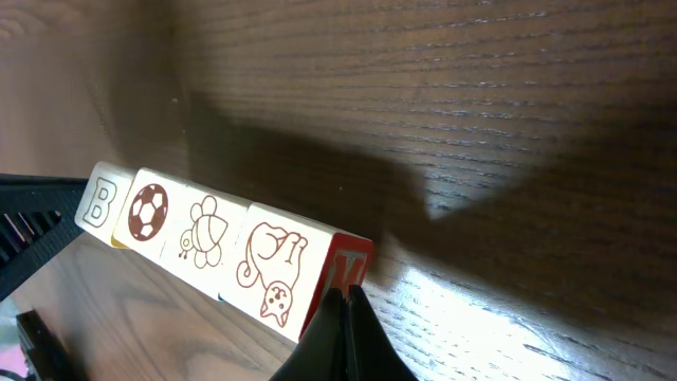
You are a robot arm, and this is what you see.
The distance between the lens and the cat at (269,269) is 9.5 centimeters.
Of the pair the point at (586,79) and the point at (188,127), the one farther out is the point at (188,127).
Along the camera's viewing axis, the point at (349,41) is 11.2 centimeters out.
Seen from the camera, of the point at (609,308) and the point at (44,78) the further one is the point at (44,78).
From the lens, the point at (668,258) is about 7.2 centimeters away.
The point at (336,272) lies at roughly 9.5 centimeters from the camera.
